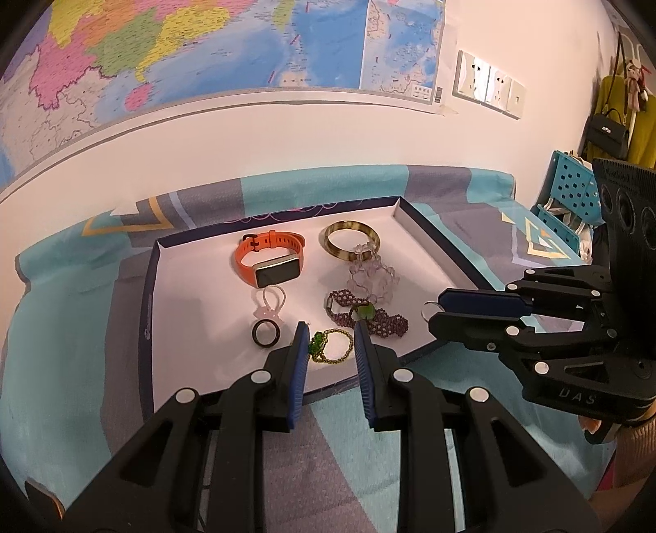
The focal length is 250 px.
The photo places point (218, 149) at a depth of two hundred sixty-four millimetres.
Looking through the camera, point (269, 461) is about one hundred twenty-one millimetres away.
The estimated depth of point (165, 343) from the camera is one hundred sixty-five millimetres.
